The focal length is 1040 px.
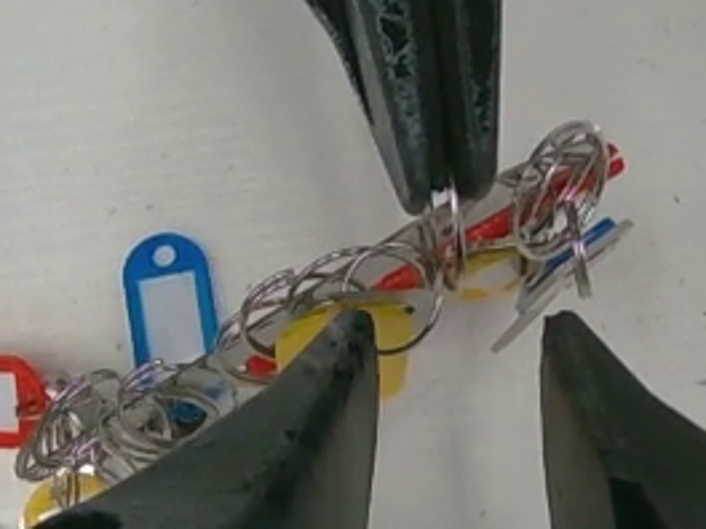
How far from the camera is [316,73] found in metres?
0.299

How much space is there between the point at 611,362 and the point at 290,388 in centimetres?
3.8

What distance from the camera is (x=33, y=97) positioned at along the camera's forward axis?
294 mm

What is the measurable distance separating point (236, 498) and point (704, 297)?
234mm

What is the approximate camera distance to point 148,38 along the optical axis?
0.982ft

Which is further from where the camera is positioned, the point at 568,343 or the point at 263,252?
the point at 263,252

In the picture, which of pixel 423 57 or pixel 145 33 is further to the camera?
pixel 145 33

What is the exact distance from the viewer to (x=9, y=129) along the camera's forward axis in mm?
292

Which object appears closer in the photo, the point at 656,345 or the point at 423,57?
the point at 423,57

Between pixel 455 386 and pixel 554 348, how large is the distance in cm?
15.6

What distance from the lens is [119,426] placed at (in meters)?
0.258

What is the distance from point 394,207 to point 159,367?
76mm

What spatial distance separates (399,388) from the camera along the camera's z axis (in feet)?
0.923

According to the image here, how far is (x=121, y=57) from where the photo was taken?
0.977 ft

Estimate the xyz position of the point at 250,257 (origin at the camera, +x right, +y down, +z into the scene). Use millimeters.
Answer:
(-27, -2, 287)

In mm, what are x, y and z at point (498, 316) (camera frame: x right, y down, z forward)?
(41, 14, 287)

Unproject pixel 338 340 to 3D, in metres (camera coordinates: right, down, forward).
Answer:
(-0.002, 0.009, 0.130)

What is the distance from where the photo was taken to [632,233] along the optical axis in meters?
0.293

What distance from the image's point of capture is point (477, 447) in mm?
280

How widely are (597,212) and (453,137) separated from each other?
6.68 inches

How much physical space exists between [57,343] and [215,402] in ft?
0.196
